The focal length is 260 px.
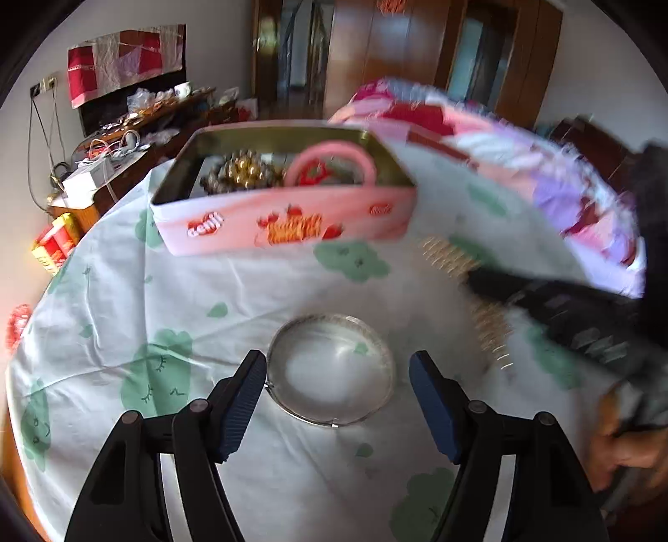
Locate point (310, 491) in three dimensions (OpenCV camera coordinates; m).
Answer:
(-0.012, 0.092, 0.088)

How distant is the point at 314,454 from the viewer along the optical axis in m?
0.100

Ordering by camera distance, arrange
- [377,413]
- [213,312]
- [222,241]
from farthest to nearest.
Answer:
[222,241], [213,312], [377,413]

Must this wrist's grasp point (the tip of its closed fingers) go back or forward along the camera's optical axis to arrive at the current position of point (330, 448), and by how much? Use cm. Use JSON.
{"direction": "back", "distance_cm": 2.8}

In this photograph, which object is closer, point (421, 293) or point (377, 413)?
point (377, 413)

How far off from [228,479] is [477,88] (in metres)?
3.882

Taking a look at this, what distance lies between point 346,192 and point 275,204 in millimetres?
46

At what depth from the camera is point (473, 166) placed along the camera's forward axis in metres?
0.456

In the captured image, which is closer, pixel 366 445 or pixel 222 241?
pixel 366 445

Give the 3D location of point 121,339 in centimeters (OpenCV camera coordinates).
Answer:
(-13.4, 3.2, 11.5)

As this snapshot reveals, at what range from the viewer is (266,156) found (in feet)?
0.849

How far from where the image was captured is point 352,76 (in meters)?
2.095

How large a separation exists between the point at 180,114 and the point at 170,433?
5.869 ft

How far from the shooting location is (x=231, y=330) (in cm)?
13.6

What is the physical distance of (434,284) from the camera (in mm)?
174

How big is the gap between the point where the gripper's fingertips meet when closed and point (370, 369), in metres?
0.020

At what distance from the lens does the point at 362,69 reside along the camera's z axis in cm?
200.7

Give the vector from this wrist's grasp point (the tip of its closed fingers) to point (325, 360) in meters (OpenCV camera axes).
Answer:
(-0.005, 0.004, 0.002)

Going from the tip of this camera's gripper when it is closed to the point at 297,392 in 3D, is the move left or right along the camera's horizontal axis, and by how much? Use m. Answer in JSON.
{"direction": "left", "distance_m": 0.019}

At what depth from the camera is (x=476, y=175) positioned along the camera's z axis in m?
0.294

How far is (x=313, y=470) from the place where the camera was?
0.312 feet

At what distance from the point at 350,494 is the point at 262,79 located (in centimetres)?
348.8

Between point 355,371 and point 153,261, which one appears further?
point 153,261

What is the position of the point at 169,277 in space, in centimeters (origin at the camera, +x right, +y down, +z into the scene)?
(-11.8, -0.7, 15.3)

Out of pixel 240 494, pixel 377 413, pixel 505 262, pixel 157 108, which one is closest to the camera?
pixel 240 494

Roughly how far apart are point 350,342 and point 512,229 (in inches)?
8.90

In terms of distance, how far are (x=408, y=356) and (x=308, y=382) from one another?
0.058 m
